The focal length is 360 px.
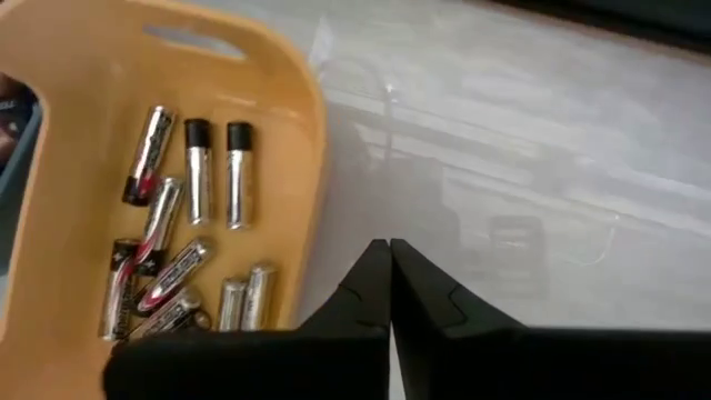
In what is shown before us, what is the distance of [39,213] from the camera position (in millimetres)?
127

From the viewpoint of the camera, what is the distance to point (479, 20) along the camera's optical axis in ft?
0.457

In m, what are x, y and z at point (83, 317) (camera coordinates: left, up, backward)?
(0.113, -0.050, -0.149)

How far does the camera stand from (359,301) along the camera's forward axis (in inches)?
2.63

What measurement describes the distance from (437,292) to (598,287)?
0.331 ft

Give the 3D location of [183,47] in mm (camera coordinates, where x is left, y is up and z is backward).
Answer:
(60, 53, -126)

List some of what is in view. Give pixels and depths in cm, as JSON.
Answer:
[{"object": "orange bin", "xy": [78, 223], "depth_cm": 14.0}]

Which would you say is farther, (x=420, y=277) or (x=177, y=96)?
(x=177, y=96)

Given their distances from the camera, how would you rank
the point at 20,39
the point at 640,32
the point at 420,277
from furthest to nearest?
1. the point at 640,32
2. the point at 20,39
3. the point at 420,277

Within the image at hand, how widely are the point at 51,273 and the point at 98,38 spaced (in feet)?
0.290

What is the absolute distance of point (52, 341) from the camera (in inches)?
5.48

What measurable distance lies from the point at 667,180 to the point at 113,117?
0.697 ft

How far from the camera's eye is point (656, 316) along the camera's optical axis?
132mm

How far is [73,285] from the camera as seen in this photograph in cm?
14.2

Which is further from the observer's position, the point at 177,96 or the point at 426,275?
the point at 177,96

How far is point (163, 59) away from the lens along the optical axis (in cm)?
13.2

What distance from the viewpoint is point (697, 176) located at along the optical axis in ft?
0.426

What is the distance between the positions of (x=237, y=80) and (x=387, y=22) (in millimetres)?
64
